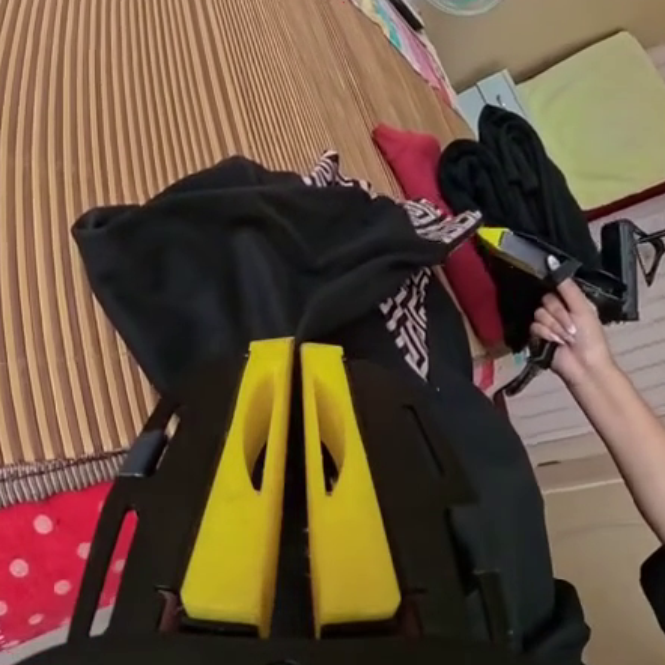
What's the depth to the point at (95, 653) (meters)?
Approx. 0.044 metres
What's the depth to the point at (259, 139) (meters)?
Approx. 0.380 metres
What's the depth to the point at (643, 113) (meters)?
Approx. 2.242 metres
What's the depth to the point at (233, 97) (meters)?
Approx. 0.368 metres
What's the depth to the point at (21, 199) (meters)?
Approx. 0.179 metres
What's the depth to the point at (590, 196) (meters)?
Approx. 2.536 metres
